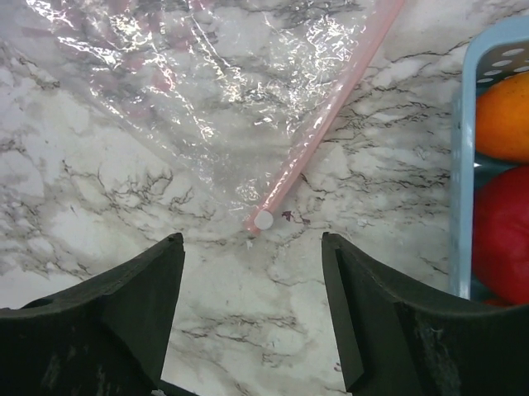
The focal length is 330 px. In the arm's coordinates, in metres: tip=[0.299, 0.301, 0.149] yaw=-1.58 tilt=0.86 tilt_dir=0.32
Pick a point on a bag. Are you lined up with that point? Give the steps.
Bag: pixel (166, 91)
Spot straight below the gripper: (316, 212)
Offset right in the image ~ -0.141 m
Offset up in the image ~ 0.113 m
Image right, in the arm's axes = (cos(yaw), sin(yaw)) = (cos(-1.58), sin(-1.58)) = (-0.009, -1.000)
Image up, in the arm's axes = (-sin(yaw), cos(yaw)) = (1.000, -0.009)
Move = offset right * image right + offset up * image up = -0.141 * (-0.009, -1.000) + 0.113 * (1.000, -0.009) = (0.114, 0.140) m
New position = tip + move = (0.299, 0.301) + (0.114, 0.140) = (0.413, 0.441) m
Length of the move = sqrt(0.114**2 + 0.140**2) = 0.181 m
Lined up (within 0.02 m)? 0.181 >= 0.02, so no
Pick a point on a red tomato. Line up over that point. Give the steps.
Red tomato: pixel (503, 235)
Spot straight below the gripper: (316, 212)
Offset right in the image ~ 0.116 m
Offset up in the image ~ -0.002 m
Image right, in the arm's axes = (cos(yaw), sin(yaw)) = (cos(-1.58), sin(-1.58)) = (-0.009, -1.000)
Image up, in the arm's axes = (-sin(yaw), cos(yaw)) = (1.000, -0.009)
Move = offset right * image right + offset up * image up = 0.116 * (-0.009, -1.000) + (-0.002) * (1.000, -0.009) = (-0.003, -0.116) m
New position = tip + move = (0.299, 0.301) + (-0.003, -0.116) = (0.296, 0.185) m
Length of the move = sqrt((-0.003)**2 + (-0.116)**2) = 0.116 m
Lined up before the move (within 0.02 m)? 0.116 >= 0.02, so no
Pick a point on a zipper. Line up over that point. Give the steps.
Zipper: pixel (318, 124)
Spot straight below the gripper: (316, 212)
Offset right in the image ~ 0.003 m
Offset up in the image ~ 0.073 m
Image right, in the arm's axes = (cos(yaw), sin(yaw)) = (cos(-1.58), sin(-1.58)) = (-0.009, -1.000)
Image up, in the arm's axes = (-sin(yaw), cos(yaw)) = (1.000, -0.009)
Move = offset right * image right + offset up * image up = 0.003 * (-0.009, -1.000) + 0.073 * (1.000, -0.009) = (0.073, -0.004) m
New position = tip + move = (0.299, 0.301) + (0.073, -0.004) = (0.372, 0.297) m
Length of the move = sqrt(0.073**2 + (-0.004)**2) = 0.073 m
Lined up before the move (within 0.02 m)? 0.073 >= 0.02, so no
